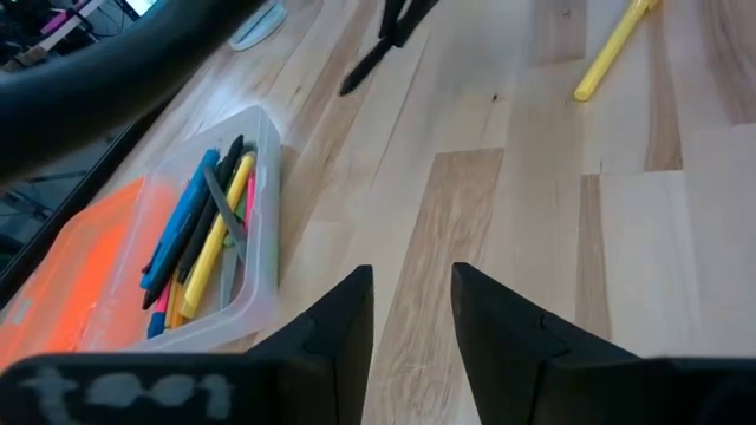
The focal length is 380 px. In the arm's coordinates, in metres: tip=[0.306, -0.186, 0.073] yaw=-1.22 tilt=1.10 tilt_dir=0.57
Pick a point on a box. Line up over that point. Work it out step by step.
Box: pixel (254, 254)
Where the gripper would land: (480, 374)
Gap right in the image ~ -0.118 m
Gap up in the image ~ 0.078 m
Image right, in the arm's axes = (cos(yaw), sin(yaw)) = (cos(-1.22), sin(-1.22)) = (0.344, -0.939)
Image up, in the arm's axes = (-sin(yaw), cos(yaw)) = (0.939, 0.344)
Move = gap right * image right + gap up * image up = -0.118 * (0.344, -0.939) + 0.078 * (0.939, 0.344) = (0.033, 0.138) m
Goal = tip + move = (0.306, -0.186) + (0.033, 0.138) = (0.339, -0.048) m
Distance to move = sqrt(0.033**2 + 0.138**2) = 0.142 m
Lined up to begin with (within 0.02 m)? 0.142 >= 0.02, so no
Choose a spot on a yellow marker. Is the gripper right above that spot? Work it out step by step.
Yellow marker: pixel (614, 50)
Where the gripper would land: (480, 374)
Gap right in the image ~ 0.119 m
Gap up in the image ~ 0.178 m
Image right, in the arm's axes = (cos(yaw), sin(yaw)) = (cos(-1.22), sin(-1.22)) = (0.344, -0.939)
Image up, in the arm's axes = (-sin(yaw), cos(yaw)) = (0.939, 0.344)
Move = gap right * image right + gap up * image up = 0.119 * (0.344, -0.939) + 0.178 * (0.939, 0.344) = (0.208, -0.051) m
Goal = tip + move = (0.306, -0.186) + (0.208, -0.051) = (0.514, -0.237) m
Distance to move = sqrt(0.208**2 + (-0.051)**2) = 0.214 m
Lined up (within 0.02 m)? 0.214 >= 0.02, so no
